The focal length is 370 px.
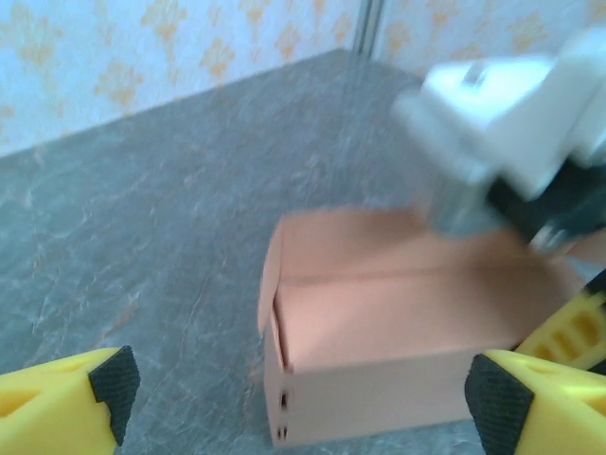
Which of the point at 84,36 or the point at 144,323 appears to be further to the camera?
the point at 84,36

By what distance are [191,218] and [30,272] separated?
127 mm

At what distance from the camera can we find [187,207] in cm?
34.5

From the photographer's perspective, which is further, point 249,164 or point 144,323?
point 249,164

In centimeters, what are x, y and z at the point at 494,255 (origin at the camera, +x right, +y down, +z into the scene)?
(9.4, 1.3, 17.7)

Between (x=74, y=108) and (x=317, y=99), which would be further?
(x=317, y=99)

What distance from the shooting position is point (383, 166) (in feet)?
1.401

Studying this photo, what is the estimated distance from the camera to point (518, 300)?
0.167 m

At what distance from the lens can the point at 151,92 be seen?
1.532 feet

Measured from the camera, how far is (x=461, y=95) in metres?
0.098

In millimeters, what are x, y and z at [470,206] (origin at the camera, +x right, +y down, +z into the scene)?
(41, -5, 88)

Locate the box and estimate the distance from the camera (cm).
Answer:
(399, 322), 15.4 cm

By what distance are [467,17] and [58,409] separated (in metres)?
0.727

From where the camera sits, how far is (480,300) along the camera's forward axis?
0.541 ft

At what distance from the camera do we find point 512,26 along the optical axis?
561 mm

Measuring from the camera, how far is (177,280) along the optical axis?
28.5 centimetres

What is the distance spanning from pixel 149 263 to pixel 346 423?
189 mm

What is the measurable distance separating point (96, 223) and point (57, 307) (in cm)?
8.6
